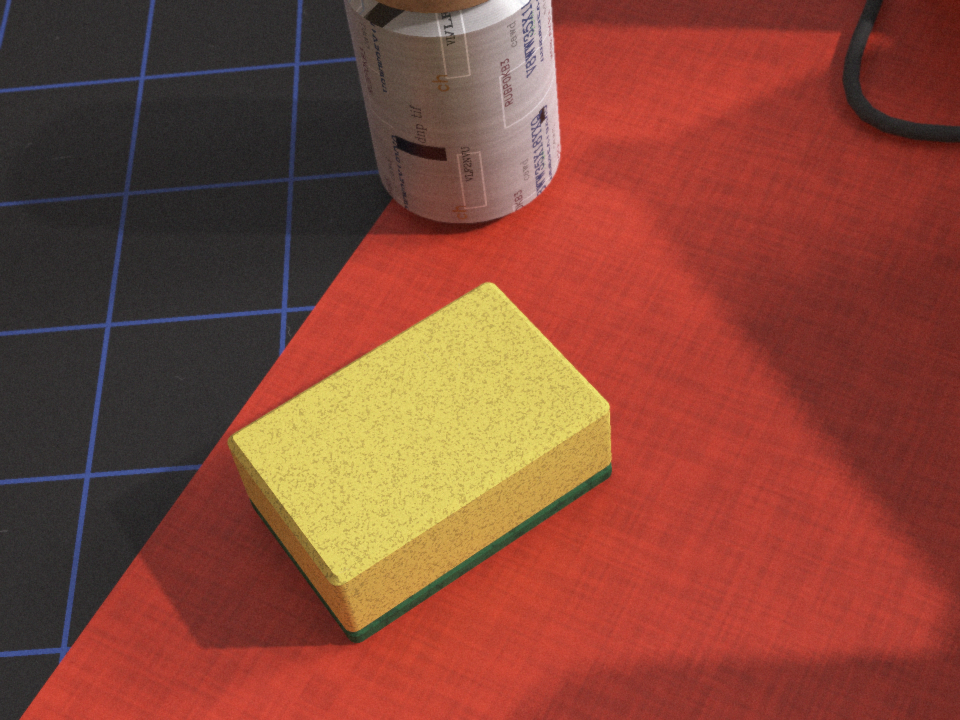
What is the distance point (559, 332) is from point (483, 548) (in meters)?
0.085

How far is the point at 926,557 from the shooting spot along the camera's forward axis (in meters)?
0.438

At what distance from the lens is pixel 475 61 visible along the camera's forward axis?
463 mm

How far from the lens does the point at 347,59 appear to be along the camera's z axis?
58.2cm

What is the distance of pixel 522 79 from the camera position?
18.87 inches

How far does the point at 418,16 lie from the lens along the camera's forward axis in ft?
1.489

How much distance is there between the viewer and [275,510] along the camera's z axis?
1.397ft

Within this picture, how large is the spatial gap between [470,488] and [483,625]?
0.043m

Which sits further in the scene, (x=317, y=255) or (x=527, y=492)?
(x=317, y=255)

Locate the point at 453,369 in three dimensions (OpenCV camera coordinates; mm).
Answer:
(-8, 3, 445)

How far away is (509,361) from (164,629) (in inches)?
4.94

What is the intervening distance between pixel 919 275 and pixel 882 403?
5.2cm

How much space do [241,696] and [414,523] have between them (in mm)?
71

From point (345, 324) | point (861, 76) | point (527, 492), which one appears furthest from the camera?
point (861, 76)

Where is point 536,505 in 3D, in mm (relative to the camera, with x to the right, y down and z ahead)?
(16, 42, 445)

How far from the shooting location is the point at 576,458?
0.441 metres

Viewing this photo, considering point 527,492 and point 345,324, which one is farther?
point 345,324

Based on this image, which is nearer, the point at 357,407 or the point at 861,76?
the point at 357,407

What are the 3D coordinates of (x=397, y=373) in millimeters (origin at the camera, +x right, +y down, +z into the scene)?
(-24, 4, 446)

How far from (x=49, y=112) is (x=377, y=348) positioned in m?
0.203

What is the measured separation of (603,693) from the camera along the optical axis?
42.2 centimetres

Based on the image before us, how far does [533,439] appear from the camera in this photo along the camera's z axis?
16.88 inches

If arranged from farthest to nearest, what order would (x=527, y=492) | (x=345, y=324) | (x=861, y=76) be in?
(x=861, y=76) → (x=345, y=324) → (x=527, y=492)
